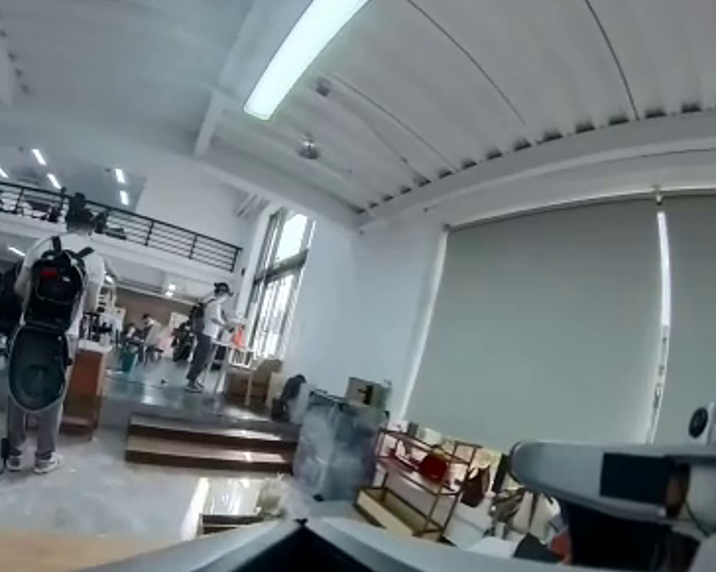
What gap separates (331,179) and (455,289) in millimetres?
1561

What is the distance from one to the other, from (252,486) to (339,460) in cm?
67.6

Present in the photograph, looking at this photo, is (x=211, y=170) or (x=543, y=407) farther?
(x=211, y=170)

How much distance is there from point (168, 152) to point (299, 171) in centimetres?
122.0

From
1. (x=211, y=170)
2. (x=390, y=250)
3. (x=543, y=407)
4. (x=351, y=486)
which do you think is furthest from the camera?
(x=390, y=250)

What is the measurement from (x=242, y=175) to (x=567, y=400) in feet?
10.000

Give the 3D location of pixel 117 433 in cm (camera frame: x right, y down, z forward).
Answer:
(-199.4, 114.3, 172.6)

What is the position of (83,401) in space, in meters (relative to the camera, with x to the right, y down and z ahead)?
(-2.074, 0.773, 1.526)

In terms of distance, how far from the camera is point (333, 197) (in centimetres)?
326.5

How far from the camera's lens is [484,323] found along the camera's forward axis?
7.143 ft

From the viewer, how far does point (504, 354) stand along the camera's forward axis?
1.976 meters

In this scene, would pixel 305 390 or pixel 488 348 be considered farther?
pixel 305 390

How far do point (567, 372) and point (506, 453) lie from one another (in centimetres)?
63.0

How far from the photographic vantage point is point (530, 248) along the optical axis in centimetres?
213.5

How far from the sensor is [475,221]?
2495 millimetres

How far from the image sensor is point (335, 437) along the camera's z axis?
1.905 meters

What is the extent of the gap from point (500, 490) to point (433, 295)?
1.581 metres

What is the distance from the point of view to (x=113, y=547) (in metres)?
0.361

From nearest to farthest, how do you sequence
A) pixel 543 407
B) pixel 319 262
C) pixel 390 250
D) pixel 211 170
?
pixel 543 407, pixel 211 170, pixel 390 250, pixel 319 262

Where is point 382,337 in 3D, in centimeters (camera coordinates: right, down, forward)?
(22.7, 45.1, 266.8)

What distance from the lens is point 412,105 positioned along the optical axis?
1.977m

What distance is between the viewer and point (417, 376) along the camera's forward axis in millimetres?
2408

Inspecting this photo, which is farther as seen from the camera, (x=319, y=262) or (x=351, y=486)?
(x=319, y=262)
